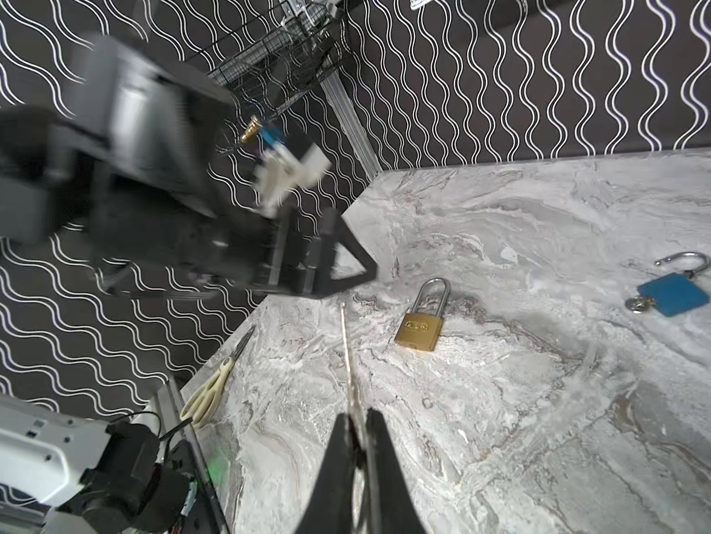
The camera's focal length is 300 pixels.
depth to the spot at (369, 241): 647 mm
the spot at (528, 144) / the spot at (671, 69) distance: 206 mm
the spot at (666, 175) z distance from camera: 392 mm
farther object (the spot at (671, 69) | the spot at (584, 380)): the spot at (671, 69)
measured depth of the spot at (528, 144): 577 mm
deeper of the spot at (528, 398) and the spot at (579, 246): the spot at (579, 246)
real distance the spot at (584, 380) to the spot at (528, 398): 55 mm
